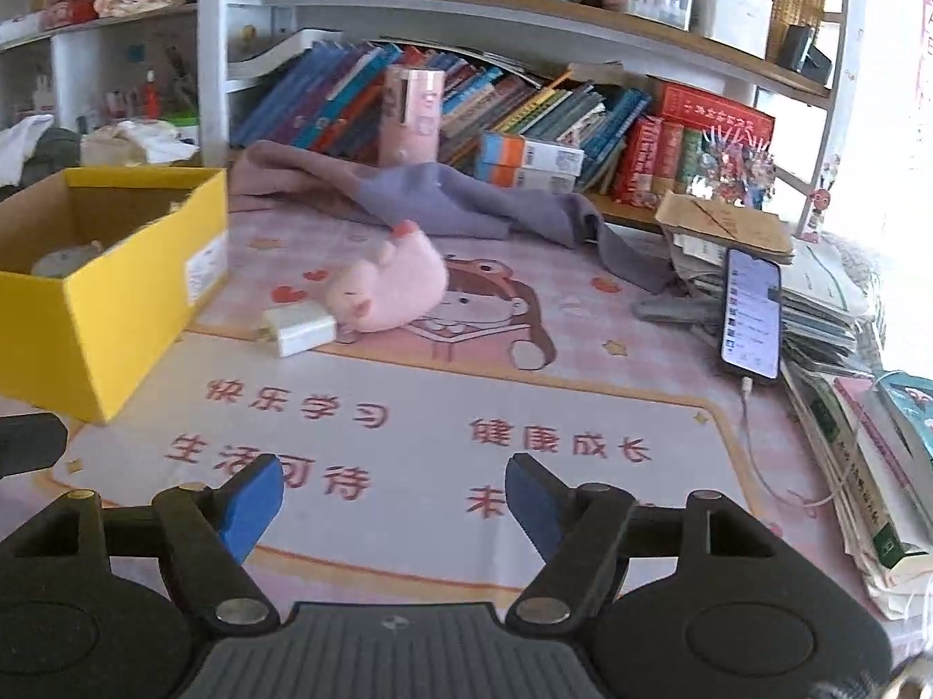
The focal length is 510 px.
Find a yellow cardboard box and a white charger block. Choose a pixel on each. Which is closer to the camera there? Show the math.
Yellow cardboard box: at (67, 311), depth ≈ 26.5 cm
White charger block: at (300, 329), depth ≈ 39.9 cm
Compare the depths: 26.5 < 39.9
Answer: yellow cardboard box
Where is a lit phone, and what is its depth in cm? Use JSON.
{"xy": [752, 314], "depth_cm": 43.1}
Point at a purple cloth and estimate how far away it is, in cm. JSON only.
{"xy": [444, 194], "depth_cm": 61.9}
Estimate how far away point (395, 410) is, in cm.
36.5
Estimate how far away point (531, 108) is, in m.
0.674
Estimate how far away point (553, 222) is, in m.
0.627
